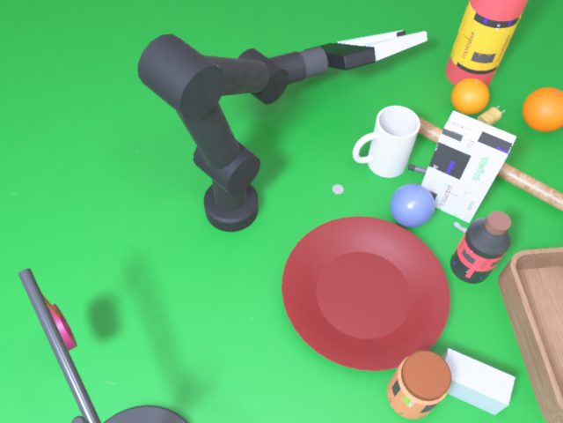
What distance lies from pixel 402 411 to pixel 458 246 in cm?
24.8

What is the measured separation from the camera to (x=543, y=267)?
0.83m

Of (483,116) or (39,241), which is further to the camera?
(483,116)

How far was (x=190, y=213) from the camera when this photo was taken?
87.9cm

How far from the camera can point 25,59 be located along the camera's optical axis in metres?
1.06

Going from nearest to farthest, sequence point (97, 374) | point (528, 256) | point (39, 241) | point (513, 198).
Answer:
point (97, 374)
point (528, 256)
point (39, 241)
point (513, 198)

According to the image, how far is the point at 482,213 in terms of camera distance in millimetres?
888

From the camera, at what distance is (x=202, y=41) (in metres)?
1.09

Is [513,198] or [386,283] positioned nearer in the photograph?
[386,283]

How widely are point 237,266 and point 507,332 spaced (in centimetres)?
39.3

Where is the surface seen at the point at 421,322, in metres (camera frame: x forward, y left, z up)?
(0.775, -0.195, -0.153)

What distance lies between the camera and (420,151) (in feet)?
3.13

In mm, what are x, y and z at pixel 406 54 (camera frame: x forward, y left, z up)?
(1086, -243, 305)

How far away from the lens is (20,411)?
712mm

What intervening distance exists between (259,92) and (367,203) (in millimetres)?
245

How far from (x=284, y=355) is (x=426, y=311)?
0.21 m

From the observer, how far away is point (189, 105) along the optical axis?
0.58 m
